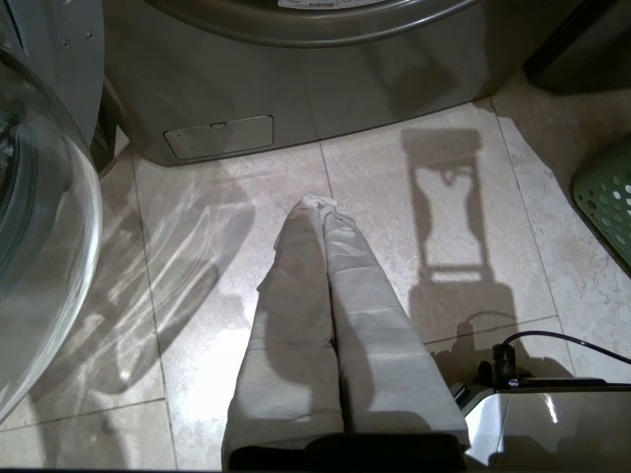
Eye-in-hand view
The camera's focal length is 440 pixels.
The surface at (x=189, y=294) has a depth from the camera of 72 centimeters.
The surface at (x=394, y=266) has a depth from the camera of 77 centimeters.
Measured from the camera, the surface at (x=524, y=35) is 65 centimeters away.
The distance from the camera to the floor seen at (x=227, y=265) is 74 centimeters.
From where the picture was taken, the surface at (x=446, y=252) is about 78 centimeters away.
In the real scene, the surface at (x=178, y=60) and the floor seen at (x=227, y=265) are separated by 36 centimeters, point to point.
From the surface at (x=351, y=64) to the surface at (x=524, y=35) it is 27 centimeters.
Between the surface at (x=394, y=266) and the surface at (x=189, y=294), the distance is 35 centimeters.
